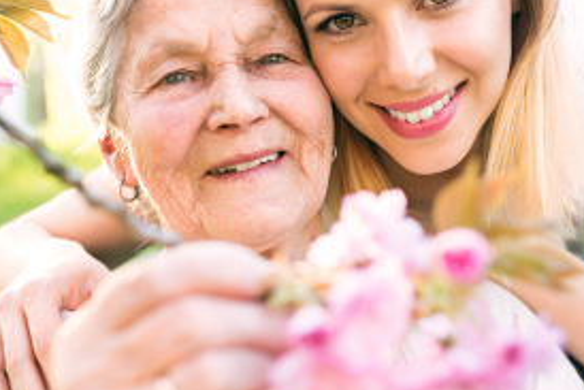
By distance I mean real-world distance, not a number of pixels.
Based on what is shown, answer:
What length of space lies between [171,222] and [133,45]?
379 millimetres

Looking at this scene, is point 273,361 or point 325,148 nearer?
point 273,361

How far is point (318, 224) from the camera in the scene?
2.11 meters

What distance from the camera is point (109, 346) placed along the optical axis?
32.3 inches

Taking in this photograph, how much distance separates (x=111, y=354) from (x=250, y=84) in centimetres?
105

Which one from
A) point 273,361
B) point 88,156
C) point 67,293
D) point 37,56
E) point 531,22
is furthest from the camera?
point 37,56

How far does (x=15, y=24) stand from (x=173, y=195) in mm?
840

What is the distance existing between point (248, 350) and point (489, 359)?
21cm

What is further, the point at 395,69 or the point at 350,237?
the point at 395,69

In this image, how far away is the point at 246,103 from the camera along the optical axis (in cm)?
174

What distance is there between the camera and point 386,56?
1.74 meters

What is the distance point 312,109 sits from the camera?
186 centimetres

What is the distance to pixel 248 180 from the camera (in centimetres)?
180

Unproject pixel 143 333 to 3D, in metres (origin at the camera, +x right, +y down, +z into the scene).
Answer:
(-0.13, 0.12, 0.80)

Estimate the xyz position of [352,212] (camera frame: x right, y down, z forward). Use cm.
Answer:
(5, 1, 68)

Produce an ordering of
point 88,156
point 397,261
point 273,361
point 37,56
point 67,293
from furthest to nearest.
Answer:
point 37,56, point 88,156, point 67,293, point 273,361, point 397,261

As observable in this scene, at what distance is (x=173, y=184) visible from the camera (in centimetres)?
185

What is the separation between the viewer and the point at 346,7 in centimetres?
175

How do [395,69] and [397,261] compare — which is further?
[395,69]

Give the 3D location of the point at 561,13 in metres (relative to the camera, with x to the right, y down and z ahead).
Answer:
(0.66, -0.44, 2.19)

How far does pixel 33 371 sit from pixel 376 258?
3.42 ft

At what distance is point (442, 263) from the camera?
66 cm

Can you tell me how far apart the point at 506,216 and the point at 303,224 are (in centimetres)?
50
